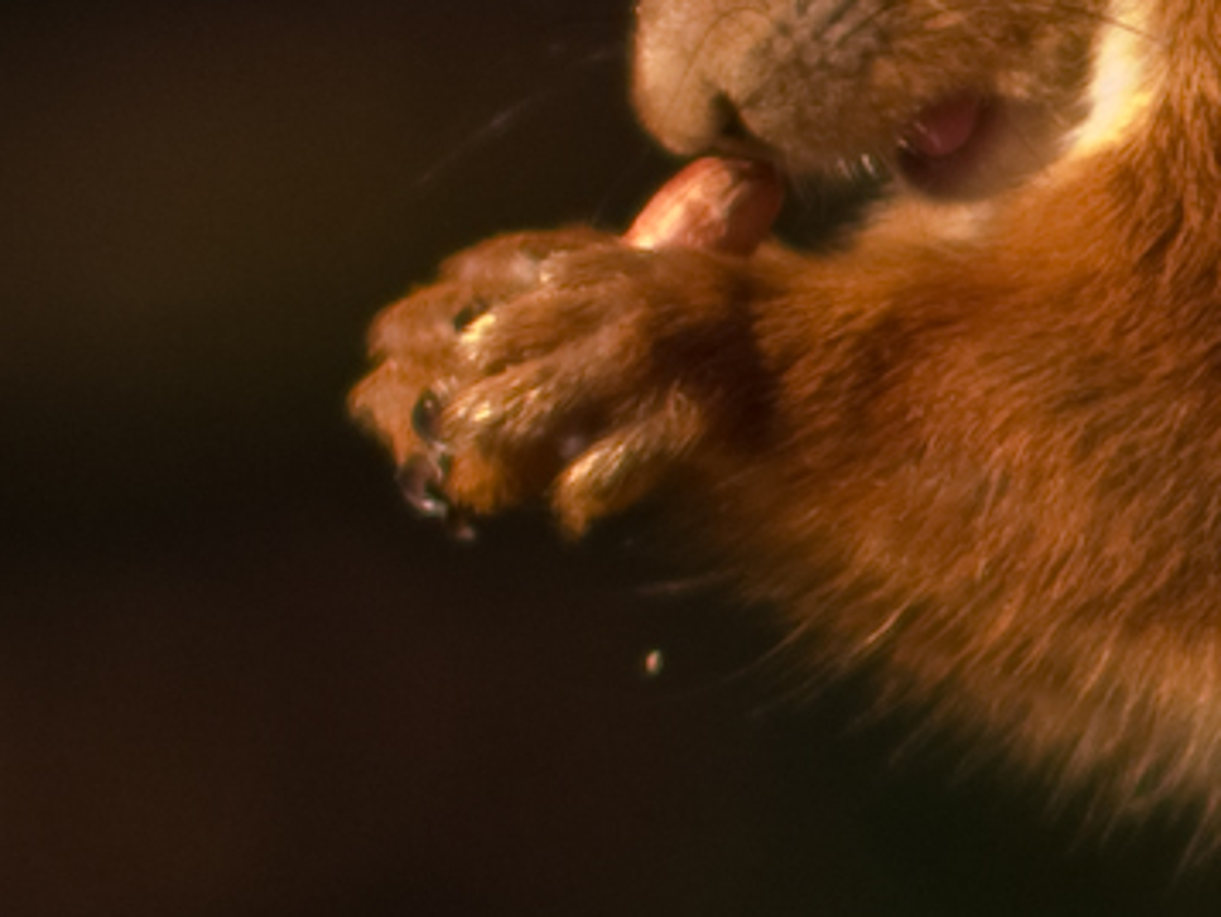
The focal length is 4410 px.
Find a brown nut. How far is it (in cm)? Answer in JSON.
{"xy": [713, 207], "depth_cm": 30.3}
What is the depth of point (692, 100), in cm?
31.1
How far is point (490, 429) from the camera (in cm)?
28.0
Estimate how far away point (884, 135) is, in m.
0.312
